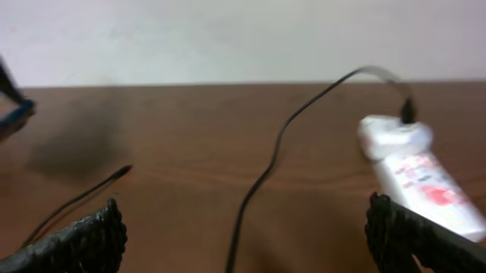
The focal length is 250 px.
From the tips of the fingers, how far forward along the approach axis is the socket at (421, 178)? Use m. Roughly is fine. approximately 0.16m
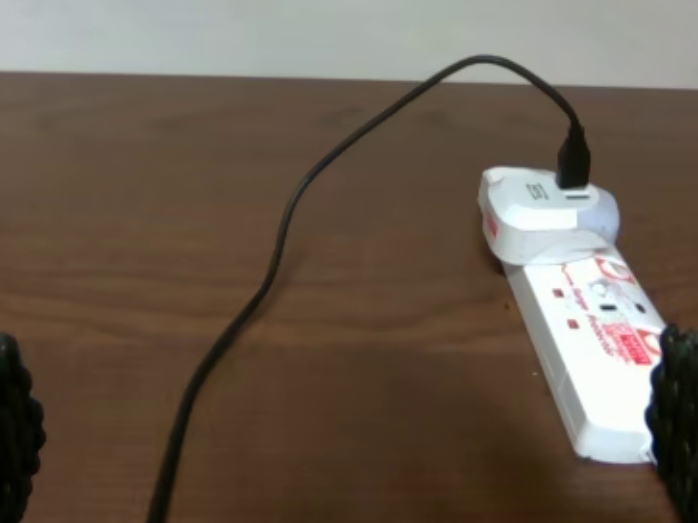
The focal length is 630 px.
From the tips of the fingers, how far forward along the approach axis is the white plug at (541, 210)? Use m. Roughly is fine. approximately 0.22m
